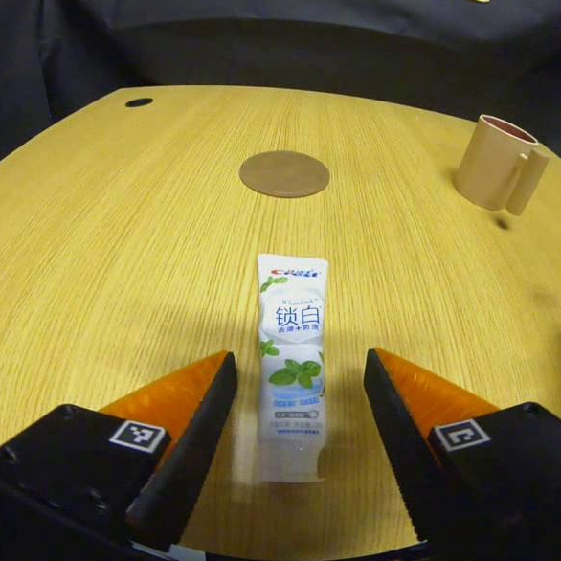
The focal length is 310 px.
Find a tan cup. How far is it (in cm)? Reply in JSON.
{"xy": [502, 167], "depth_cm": 25.7}
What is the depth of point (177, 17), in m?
0.407
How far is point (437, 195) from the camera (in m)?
0.304
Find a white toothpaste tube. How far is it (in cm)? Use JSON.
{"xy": [289, 274], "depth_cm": 18.9}
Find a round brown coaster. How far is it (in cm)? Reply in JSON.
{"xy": [280, 173], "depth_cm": 29.7}
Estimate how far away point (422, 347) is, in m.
0.168
